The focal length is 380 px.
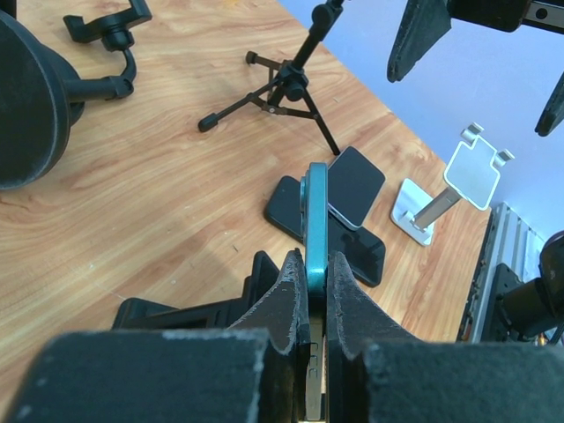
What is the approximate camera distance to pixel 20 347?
23.5 cm

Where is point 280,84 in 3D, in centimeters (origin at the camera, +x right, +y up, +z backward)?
(0.0, 14.6, -44.0)

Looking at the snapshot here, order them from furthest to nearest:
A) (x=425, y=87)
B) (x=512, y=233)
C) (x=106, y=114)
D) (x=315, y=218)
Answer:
1. (x=425, y=87)
2. (x=512, y=233)
3. (x=106, y=114)
4. (x=315, y=218)

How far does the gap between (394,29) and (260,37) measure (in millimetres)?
272

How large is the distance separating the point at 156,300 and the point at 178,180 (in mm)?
120

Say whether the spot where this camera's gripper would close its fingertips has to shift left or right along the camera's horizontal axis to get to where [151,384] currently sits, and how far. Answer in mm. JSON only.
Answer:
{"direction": "left", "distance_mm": 26}

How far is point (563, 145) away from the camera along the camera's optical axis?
2.048 feet

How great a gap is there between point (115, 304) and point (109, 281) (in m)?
0.018

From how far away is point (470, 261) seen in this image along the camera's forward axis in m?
0.528

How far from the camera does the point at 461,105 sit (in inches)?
27.15

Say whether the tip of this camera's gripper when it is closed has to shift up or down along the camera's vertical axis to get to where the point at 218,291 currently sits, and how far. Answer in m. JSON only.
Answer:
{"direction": "down", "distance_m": 0.046}

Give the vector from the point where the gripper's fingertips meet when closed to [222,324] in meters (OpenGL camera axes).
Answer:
(-0.046, -0.042, -0.060)

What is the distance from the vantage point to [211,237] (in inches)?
13.46

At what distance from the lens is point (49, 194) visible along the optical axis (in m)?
0.298

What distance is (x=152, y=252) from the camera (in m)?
0.308

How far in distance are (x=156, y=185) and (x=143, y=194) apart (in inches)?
0.63

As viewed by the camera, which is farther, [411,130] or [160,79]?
[411,130]

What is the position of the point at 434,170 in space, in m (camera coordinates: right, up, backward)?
(0.268, 0.072, -0.643)

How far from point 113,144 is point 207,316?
20.8cm

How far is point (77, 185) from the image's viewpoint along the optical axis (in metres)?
0.312

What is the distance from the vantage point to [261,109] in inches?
19.33

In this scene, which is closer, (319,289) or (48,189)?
(319,289)

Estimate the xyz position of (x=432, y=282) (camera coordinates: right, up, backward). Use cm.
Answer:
(18.6, -8.8, -45.4)

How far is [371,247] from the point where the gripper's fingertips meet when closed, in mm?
290

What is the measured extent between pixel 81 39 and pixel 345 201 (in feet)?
1.033

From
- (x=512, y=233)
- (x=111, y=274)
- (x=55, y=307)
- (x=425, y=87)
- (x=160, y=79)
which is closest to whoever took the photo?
(x=55, y=307)
